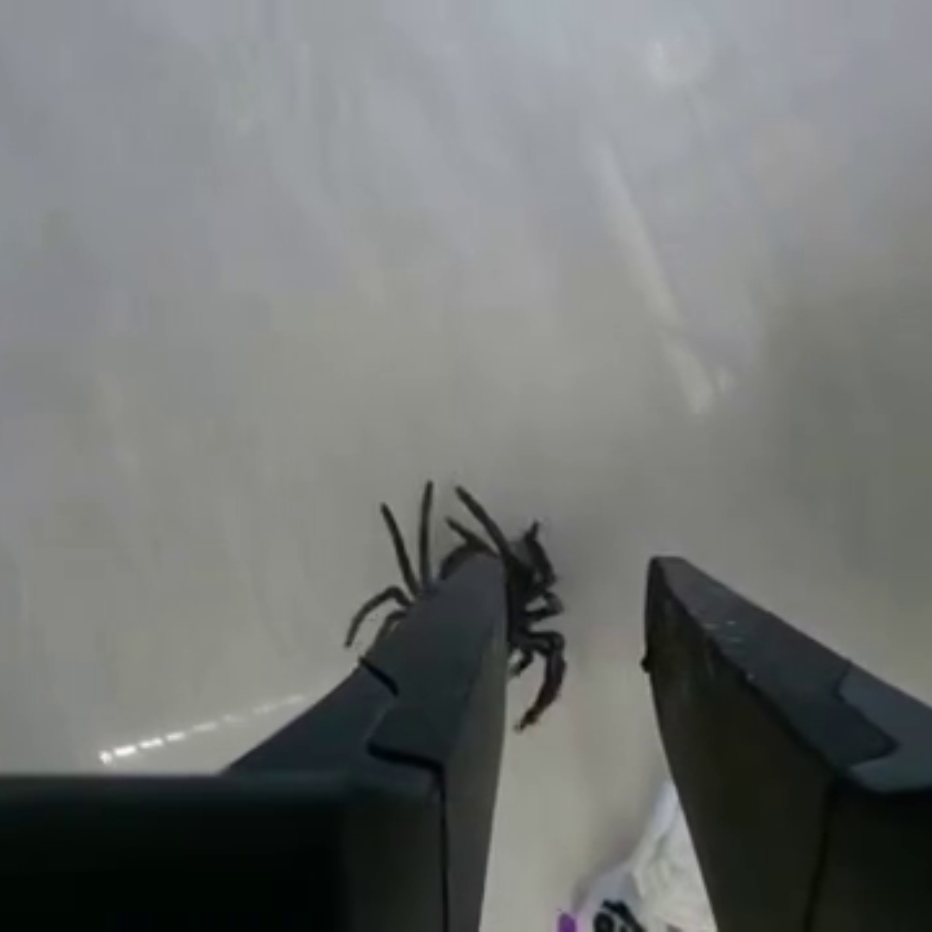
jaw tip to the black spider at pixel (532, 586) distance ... 2.1 cm
